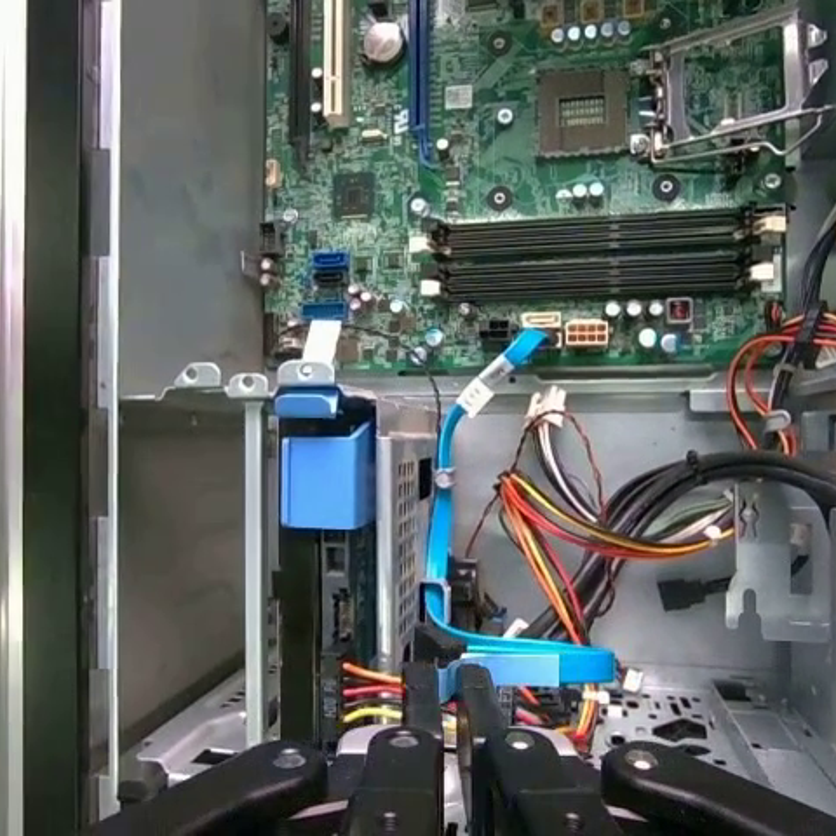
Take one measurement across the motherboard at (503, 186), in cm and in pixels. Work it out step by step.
Physical span ≈ 24.2 cm
Opposite edges: (265, 186), (786, 186)
Span in the image = 786 - 265 = 521 px
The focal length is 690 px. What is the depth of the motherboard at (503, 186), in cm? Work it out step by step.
Depth = focal length · physical span / span in the image = 690 · 24.2 / 521 = 32.0 cm
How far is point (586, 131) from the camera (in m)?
0.314
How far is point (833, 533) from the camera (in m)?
0.165
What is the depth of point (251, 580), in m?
0.203
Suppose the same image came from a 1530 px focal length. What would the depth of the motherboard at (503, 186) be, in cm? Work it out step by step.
Depth = focal length · physical span / span in the image = 1530 · 24.2 / 521 = 71.1 cm
